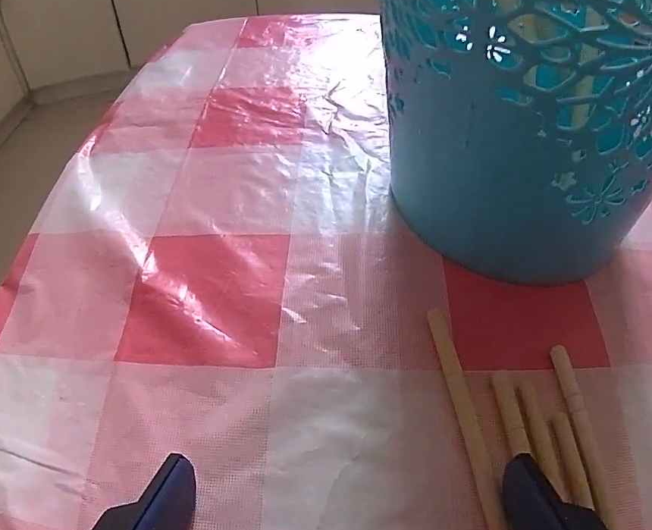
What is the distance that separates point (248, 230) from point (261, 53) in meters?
0.158

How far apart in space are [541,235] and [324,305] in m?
0.074

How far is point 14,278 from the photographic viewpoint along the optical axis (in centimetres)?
16.3

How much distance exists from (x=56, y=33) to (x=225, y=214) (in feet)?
4.116

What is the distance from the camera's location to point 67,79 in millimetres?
1136

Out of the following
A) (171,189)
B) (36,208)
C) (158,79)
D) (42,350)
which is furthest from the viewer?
(36,208)

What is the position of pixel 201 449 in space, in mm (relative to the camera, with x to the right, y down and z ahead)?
(-36, 51, 121)

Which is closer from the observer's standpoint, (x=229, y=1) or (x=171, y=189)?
(x=171, y=189)

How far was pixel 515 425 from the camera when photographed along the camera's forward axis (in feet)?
0.399

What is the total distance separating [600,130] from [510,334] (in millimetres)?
72

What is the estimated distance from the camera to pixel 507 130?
112 millimetres

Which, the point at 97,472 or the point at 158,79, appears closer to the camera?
the point at 97,472

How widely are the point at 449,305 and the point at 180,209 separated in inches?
4.39

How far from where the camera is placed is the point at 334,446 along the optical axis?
0.396 ft

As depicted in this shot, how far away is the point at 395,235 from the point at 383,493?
0.094 m

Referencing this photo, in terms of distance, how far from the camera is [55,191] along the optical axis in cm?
19.4

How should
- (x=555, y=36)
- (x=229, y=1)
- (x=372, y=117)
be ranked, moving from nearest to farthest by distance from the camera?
(x=555, y=36) → (x=372, y=117) → (x=229, y=1)

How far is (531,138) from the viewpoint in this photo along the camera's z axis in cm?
11.0

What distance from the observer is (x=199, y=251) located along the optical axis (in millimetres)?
169

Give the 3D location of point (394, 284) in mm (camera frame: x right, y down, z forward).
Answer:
(23, 6, 157)

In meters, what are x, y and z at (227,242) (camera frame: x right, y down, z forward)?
(-0.037, -0.009, 0.172)

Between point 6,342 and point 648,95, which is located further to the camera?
point 6,342

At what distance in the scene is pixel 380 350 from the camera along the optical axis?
0.460 ft
